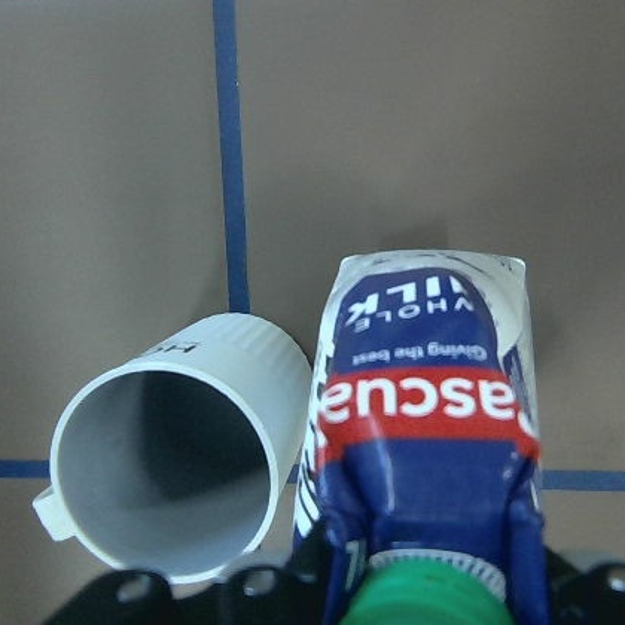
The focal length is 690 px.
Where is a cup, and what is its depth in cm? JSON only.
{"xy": [173, 454], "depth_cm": 33.0}
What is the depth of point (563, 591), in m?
0.108
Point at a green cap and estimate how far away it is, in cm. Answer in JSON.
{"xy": [411, 591], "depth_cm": 11.5}
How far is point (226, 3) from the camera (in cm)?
31.6
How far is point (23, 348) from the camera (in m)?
0.356
